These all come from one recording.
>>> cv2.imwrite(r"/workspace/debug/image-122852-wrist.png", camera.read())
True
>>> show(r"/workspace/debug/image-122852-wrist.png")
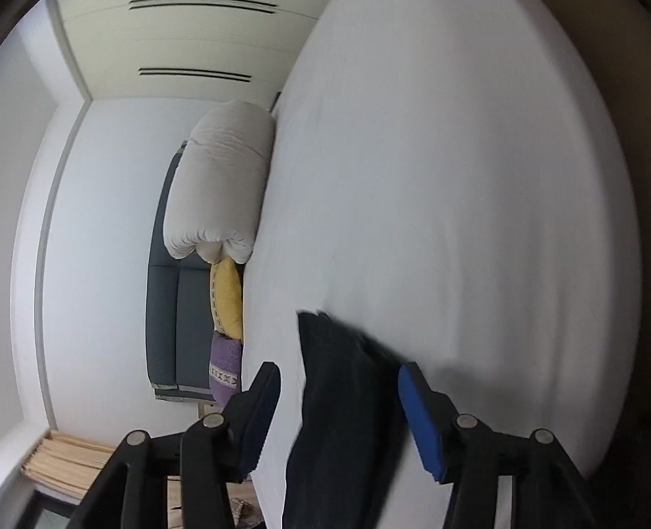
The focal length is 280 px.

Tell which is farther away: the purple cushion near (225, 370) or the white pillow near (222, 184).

purple cushion

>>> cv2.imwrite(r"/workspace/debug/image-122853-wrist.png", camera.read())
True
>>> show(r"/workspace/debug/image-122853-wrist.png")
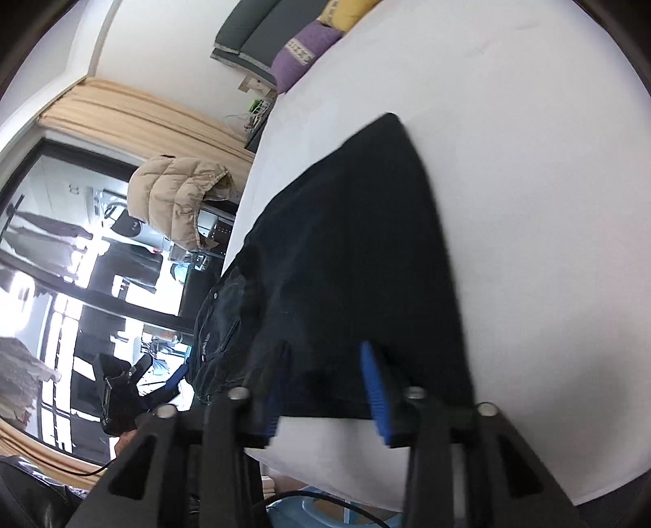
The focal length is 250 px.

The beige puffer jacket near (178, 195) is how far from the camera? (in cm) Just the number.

108

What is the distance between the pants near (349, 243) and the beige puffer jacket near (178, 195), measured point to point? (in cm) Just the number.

126

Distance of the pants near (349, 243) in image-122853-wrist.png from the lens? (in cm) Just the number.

17

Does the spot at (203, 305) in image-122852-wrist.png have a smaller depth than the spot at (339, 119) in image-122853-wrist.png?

no

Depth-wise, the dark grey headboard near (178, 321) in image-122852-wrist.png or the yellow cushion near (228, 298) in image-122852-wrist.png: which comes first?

yellow cushion

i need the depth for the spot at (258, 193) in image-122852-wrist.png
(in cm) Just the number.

98

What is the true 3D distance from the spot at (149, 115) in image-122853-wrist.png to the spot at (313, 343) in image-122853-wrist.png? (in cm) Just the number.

197

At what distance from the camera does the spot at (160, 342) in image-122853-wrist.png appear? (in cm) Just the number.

189

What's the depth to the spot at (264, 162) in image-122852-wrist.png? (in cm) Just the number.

100

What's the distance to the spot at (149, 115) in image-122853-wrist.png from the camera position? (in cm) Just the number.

113

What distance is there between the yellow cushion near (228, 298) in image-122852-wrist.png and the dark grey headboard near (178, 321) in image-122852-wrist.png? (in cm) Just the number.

80

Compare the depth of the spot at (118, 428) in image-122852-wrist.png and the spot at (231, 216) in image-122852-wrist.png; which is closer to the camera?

spot at (231, 216) in image-122852-wrist.png

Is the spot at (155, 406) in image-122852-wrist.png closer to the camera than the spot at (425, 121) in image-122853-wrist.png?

no

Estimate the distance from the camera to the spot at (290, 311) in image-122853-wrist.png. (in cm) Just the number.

19

